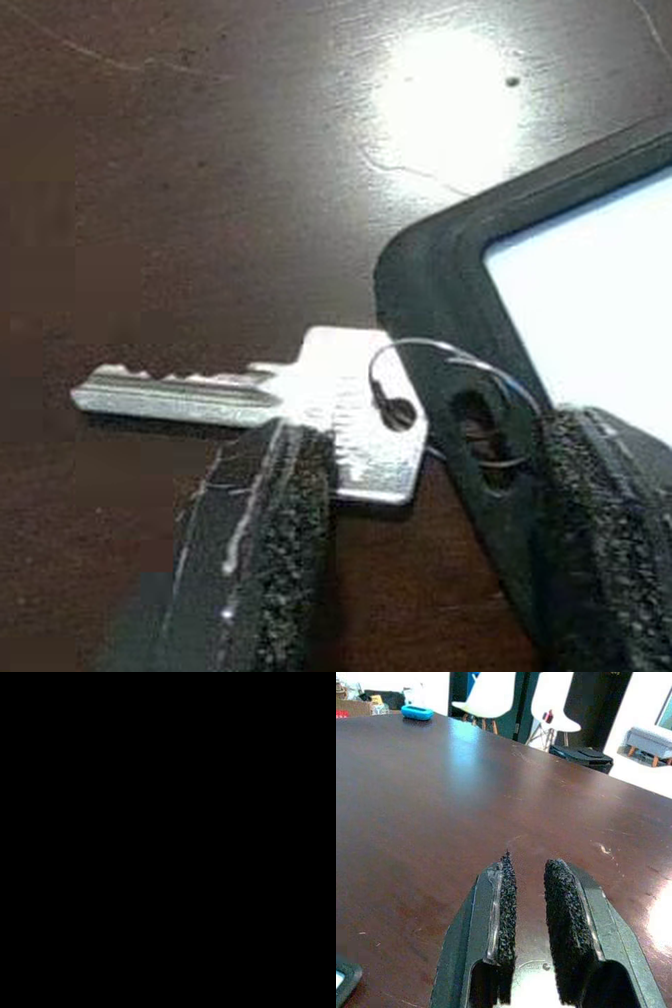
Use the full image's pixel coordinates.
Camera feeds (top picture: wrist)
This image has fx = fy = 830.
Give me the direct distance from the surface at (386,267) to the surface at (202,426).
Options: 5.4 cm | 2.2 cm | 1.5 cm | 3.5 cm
3.5 cm

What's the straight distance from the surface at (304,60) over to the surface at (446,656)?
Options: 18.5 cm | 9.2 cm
9.2 cm

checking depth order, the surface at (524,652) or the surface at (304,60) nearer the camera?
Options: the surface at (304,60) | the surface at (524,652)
the surface at (524,652)

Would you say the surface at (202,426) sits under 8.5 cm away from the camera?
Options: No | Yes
No

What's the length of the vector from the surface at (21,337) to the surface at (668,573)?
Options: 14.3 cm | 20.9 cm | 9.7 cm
9.7 cm

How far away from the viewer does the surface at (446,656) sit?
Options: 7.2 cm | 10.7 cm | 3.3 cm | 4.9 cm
10.7 cm

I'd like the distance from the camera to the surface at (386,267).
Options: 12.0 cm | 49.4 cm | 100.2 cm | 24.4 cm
12.0 cm

